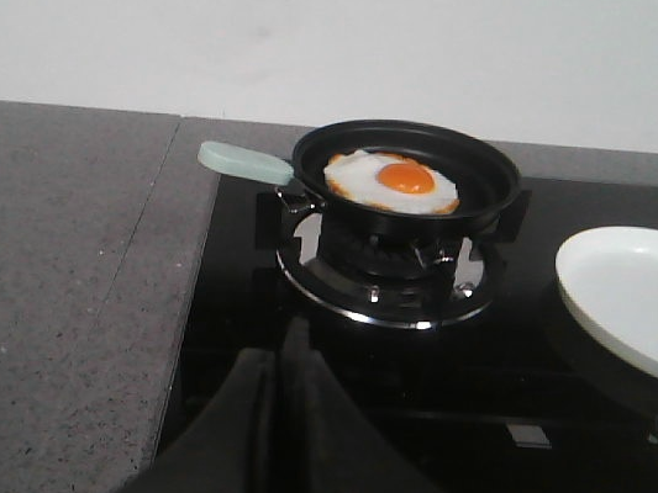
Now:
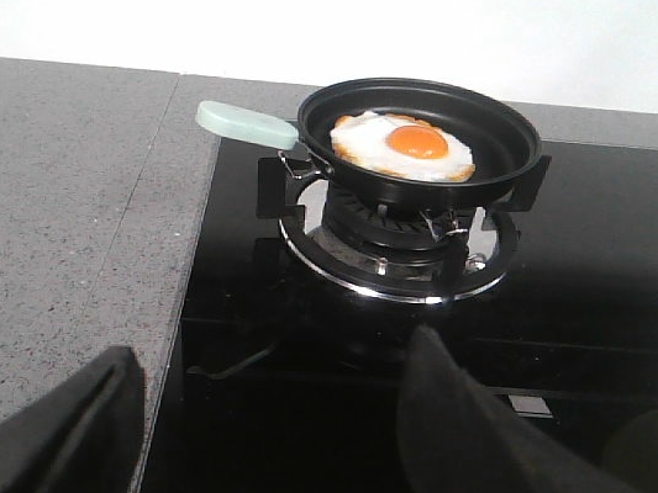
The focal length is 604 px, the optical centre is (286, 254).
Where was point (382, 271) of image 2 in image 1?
[374, 298]
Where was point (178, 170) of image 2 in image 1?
[179, 205]
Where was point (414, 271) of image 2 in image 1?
[404, 298]
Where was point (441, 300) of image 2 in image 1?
[430, 325]
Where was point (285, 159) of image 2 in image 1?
[282, 194]
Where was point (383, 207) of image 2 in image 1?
[374, 239]
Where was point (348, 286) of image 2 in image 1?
[342, 313]
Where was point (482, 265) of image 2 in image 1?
[469, 293]
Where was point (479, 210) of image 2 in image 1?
[466, 241]
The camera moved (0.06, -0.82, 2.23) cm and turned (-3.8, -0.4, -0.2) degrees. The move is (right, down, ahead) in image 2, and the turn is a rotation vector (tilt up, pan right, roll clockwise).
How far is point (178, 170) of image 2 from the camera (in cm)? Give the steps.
Match in image 1: (179, 205)
Lens distortion: small
Corrected for the turn = (179, 205) rotated by (3.8, 0.4, 0.2) degrees = (183, 164)
Shift in y = 164 − 170 = -6 px, too small to triangulate
Depth ≈ 52.3 cm
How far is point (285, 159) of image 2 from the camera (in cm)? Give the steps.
Match in image 1: (282, 194)
Lens distortion: small
Corrected for the turn = (282, 194) rotated by (3.8, 0.4, 0.2) degrees = (286, 153)
Shift in y = 153 − 159 = -6 px, too small to triangulate
Depth ≈ 41.3 cm
